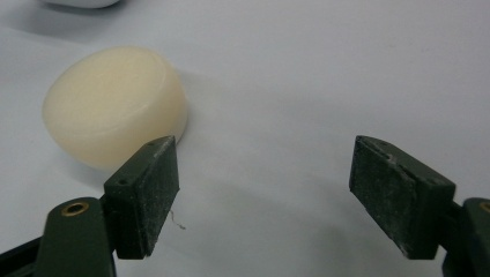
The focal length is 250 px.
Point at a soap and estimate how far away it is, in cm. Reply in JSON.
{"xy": [116, 104], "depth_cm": 11.1}
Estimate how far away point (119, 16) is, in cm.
21.8
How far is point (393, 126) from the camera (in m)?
0.13
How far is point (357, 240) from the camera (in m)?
0.10
